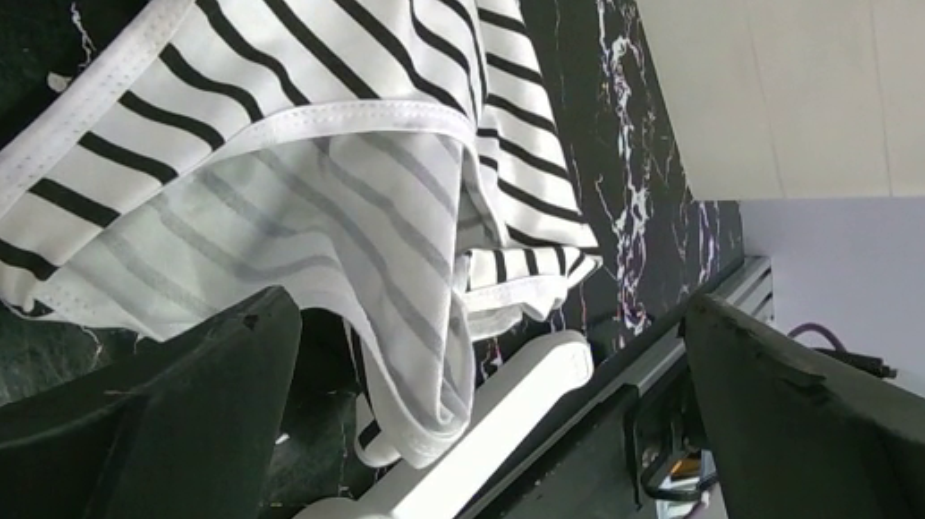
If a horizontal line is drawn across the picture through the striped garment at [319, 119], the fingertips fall below it.
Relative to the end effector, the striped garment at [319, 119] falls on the left.
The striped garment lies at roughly 229 mm from the camera.
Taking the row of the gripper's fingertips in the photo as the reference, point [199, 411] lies below it.
